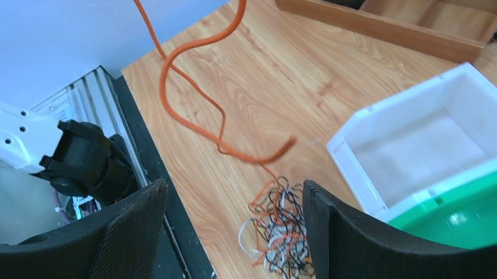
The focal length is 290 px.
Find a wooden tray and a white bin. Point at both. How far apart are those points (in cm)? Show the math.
Wooden tray: pixel (440, 22), depth ≈ 44.3 cm
White bin: pixel (447, 131), depth ≈ 37.9 cm
Offset in the image plane ≈ 17.5 cm
Depth offset = 44.3 - 37.9 = 6.4 cm
Straight-line distance = sqrt(offset in the image plane^2 + depth offset^2) = sqrt(17.5^2 + 6.4^2) = 18.6 cm
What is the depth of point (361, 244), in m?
0.07
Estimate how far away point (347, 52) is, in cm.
48.2
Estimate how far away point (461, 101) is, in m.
0.35
